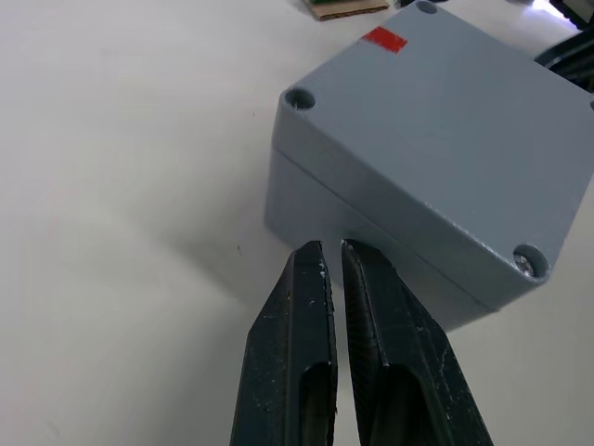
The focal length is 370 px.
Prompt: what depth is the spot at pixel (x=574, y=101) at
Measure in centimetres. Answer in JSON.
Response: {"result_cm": 10.8}

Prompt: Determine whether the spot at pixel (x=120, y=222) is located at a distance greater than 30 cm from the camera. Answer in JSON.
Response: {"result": false}

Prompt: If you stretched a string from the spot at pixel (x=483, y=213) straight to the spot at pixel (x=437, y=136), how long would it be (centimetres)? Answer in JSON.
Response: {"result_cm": 2.2}

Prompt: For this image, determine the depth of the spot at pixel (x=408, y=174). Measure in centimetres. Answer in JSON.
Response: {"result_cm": 7.9}

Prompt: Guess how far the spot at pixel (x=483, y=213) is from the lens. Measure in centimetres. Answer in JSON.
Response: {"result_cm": 7.8}

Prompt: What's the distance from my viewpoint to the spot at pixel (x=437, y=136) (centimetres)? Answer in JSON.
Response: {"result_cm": 8.8}

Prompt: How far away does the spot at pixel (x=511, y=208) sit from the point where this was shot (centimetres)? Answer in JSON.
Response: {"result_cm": 8.0}

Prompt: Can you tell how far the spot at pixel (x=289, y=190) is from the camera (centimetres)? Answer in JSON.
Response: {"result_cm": 9.9}

